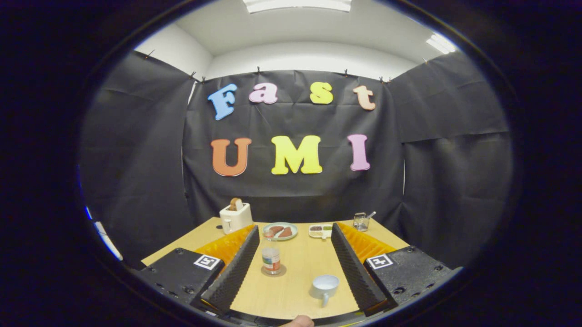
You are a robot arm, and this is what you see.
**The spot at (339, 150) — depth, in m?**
0.995 metres.

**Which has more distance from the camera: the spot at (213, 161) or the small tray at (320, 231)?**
The spot at (213, 161).

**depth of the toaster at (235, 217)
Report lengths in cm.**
67.0 centimetres.

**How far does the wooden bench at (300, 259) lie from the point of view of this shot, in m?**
0.491 metres.

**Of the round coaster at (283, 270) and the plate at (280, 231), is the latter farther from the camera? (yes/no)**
Yes.

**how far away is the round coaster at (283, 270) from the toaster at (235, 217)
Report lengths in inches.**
15.2 inches.

